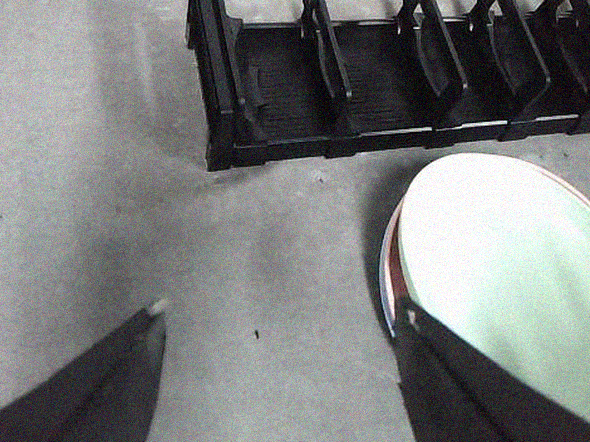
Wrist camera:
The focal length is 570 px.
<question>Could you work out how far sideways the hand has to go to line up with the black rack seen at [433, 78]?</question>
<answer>right by 0.115 m</answer>
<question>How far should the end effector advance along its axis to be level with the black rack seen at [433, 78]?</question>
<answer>0.329 m</answer>
